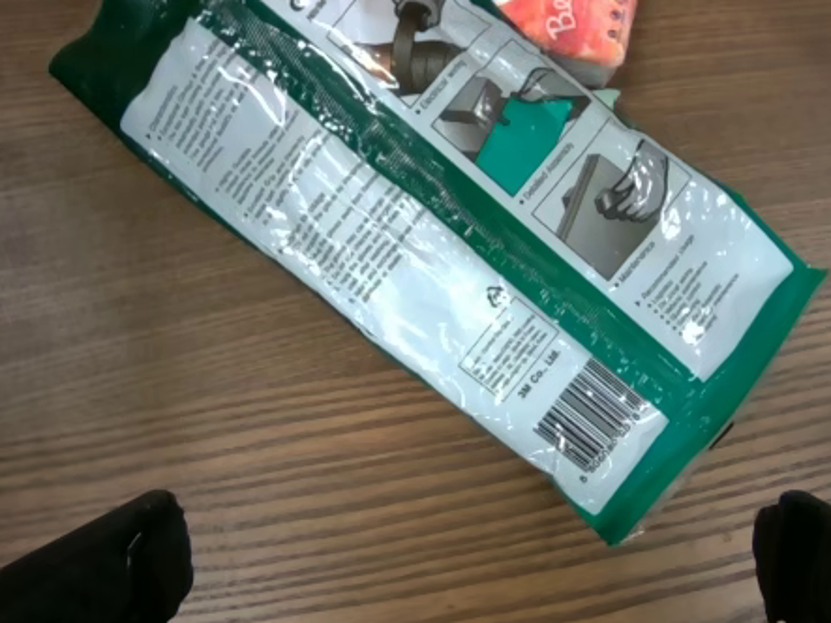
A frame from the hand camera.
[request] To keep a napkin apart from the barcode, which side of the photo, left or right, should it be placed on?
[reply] Left
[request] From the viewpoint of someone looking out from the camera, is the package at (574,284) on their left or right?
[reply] Right
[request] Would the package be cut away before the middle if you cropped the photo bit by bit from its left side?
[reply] No
